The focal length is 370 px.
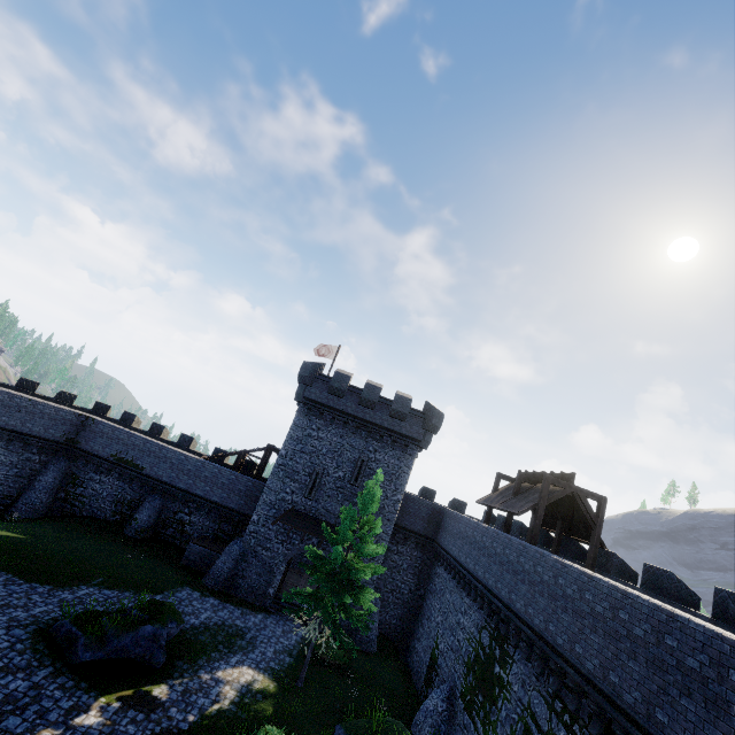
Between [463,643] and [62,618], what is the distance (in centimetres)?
1876

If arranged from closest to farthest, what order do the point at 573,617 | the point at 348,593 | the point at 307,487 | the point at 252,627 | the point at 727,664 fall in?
1. the point at 727,664
2. the point at 573,617
3. the point at 348,593
4. the point at 252,627
5. the point at 307,487

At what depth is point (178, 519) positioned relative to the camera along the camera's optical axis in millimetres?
29578

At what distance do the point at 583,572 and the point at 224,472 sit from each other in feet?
86.2

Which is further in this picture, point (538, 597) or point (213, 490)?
point (213, 490)

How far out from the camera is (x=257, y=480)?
101 feet

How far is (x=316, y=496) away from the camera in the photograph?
27.1 meters

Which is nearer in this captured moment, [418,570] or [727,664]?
[727,664]

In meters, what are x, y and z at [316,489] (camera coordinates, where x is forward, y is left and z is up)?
(27.17, 3.78, -9.04)

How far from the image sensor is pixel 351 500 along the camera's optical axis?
27.2 m

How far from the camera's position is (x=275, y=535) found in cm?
2633

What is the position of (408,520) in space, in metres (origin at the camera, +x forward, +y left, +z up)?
(29.28, -3.25, -12.22)

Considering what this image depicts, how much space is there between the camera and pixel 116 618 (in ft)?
50.6

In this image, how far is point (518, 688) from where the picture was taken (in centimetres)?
1368

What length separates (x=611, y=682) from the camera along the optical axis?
949cm

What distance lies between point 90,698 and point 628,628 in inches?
685

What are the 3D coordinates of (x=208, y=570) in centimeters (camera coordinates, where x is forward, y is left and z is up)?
(2662, 1152, -1469)

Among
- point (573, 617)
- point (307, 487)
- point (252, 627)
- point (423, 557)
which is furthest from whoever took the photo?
point (423, 557)

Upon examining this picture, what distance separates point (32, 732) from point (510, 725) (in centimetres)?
1556

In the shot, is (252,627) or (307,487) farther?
(307,487)

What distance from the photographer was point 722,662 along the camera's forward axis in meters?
7.29

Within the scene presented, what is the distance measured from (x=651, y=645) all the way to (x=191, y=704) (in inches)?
627

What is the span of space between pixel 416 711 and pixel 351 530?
1079cm
